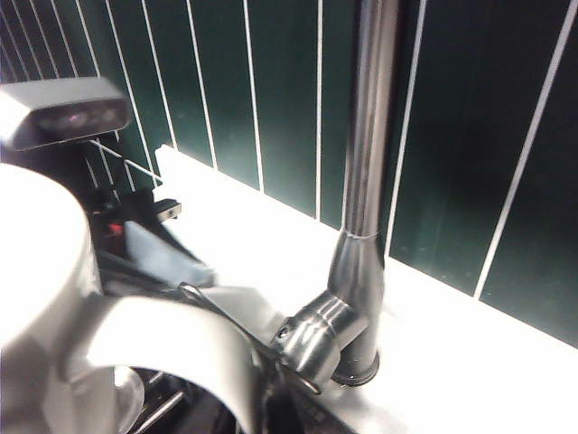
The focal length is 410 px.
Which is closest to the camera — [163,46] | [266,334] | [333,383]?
[333,383]

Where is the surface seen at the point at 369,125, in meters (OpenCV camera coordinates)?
(0.039, -0.046, 0.210)

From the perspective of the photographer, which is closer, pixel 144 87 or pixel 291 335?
pixel 291 335

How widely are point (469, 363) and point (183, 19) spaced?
0.408 meters

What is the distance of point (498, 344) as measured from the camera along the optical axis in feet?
1.025

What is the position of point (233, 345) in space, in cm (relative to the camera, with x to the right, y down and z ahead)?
(-1.4, 3.0, 9.5)

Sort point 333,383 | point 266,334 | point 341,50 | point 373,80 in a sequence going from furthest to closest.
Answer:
1. point 266,334
2. point 333,383
3. point 341,50
4. point 373,80

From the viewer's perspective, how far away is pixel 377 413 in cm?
31.2

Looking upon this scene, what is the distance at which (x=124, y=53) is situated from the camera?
0.510 meters

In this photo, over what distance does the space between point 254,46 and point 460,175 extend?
20.6 centimetres

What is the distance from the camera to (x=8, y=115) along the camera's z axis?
19.7 centimetres

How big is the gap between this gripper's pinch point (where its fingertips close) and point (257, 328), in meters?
0.285

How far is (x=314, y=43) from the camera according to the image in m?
0.316

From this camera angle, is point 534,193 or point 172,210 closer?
point 534,193

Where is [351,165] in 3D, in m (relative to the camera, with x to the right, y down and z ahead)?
(0.032, -0.028, 0.227)

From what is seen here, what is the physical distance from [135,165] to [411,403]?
50.5cm

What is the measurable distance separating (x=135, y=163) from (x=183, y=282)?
43.3cm

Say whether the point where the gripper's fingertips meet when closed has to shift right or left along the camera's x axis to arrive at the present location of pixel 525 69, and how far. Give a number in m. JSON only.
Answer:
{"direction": "right", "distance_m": 0.137}

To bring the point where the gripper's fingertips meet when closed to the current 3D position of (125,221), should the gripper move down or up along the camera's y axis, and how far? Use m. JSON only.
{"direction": "up", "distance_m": 0.034}

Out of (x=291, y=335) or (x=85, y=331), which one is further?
(x=291, y=335)

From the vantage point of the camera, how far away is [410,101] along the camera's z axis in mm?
282

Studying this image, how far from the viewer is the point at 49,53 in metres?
0.669

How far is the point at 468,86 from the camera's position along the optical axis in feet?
0.830

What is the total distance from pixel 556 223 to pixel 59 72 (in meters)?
0.732

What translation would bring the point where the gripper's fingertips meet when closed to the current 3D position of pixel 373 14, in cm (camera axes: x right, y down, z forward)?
(4.3, -12.4, 8.3)

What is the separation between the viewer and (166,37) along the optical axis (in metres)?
0.438

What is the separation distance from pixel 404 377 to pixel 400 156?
7.01 inches
